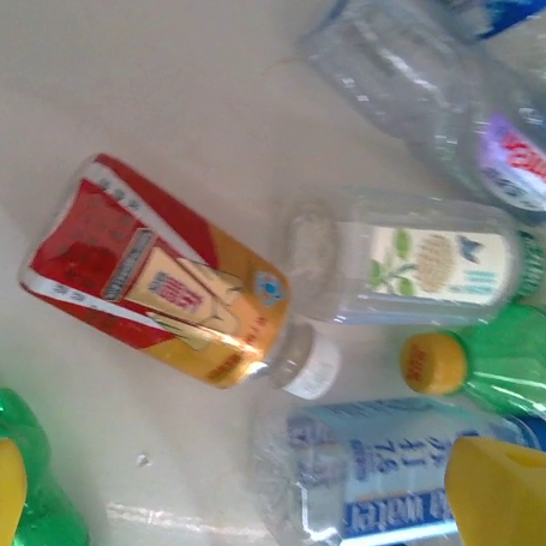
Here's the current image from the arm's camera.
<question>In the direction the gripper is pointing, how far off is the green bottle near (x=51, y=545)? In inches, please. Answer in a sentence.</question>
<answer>Along the tool axis, the green bottle near (x=51, y=545) sits beyond the tool tip by 1.6 in.</answer>
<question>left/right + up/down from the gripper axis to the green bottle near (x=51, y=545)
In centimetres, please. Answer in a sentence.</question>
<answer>Aligning the claw with the green bottle near (x=51, y=545) in gripper coordinates takes 6.4 cm left and 8.3 cm down.</answer>
